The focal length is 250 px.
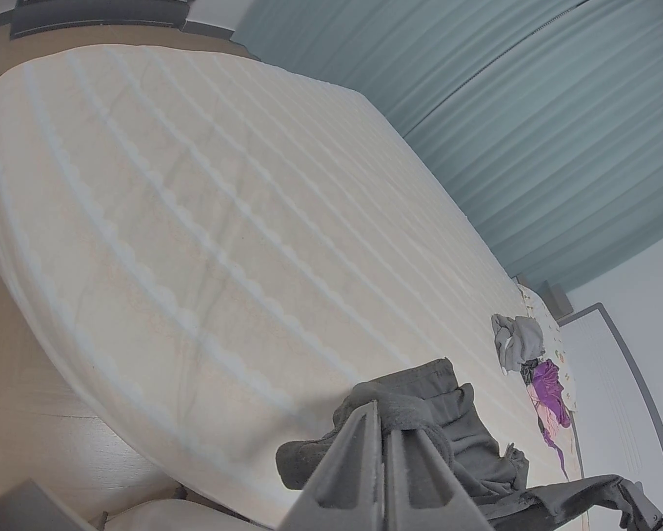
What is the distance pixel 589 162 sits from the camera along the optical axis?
994 millimetres

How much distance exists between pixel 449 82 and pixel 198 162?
1570 mm

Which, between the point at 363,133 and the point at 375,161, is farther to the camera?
the point at 363,133

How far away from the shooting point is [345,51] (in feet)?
4.553

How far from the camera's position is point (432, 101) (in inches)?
51.82

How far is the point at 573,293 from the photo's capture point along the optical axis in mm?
1358

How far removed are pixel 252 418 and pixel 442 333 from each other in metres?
0.390

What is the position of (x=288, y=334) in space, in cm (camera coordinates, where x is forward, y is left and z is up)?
(26.7, 4.8, -7.3)

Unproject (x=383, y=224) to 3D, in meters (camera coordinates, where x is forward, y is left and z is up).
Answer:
(0.539, -0.111, 0.090)

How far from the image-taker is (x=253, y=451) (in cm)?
18.4

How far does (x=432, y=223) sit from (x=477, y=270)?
0.293 meters

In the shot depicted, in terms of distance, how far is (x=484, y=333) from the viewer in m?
0.595

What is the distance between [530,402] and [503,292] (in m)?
0.545

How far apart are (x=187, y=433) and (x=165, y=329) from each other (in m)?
0.086

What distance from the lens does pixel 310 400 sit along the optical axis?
0.238m

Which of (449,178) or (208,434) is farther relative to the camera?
(449,178)

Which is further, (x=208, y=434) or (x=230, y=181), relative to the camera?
(x=230, y=181)

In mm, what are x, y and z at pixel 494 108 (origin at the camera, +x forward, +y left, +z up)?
(1164, -916, 967)

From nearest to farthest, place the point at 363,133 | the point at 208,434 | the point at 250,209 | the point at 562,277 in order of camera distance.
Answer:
the point at 208,434, the point at 250,209, the point at 363,133, the point at 562,277

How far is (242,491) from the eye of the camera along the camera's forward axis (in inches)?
6.65

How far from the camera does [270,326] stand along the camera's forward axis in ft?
0.853

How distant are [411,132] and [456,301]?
1.316 meters

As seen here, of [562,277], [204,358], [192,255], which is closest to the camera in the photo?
[204,358]
